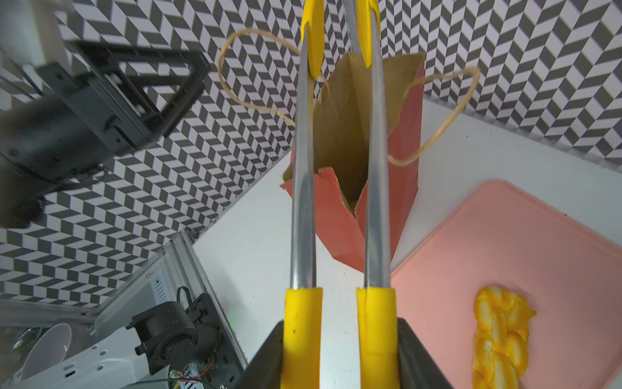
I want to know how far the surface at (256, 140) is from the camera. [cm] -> Looks like 61.5 cm.
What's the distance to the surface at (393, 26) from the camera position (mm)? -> Estimated at 498 mm.
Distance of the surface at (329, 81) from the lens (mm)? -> The camera is 289 mm from the surface at (329, 81).
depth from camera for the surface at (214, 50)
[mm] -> It's roughly 460 mm from the lens.
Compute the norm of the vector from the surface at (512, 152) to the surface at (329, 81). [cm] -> It's about 42.4 cm.
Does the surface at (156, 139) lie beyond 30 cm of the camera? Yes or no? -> No
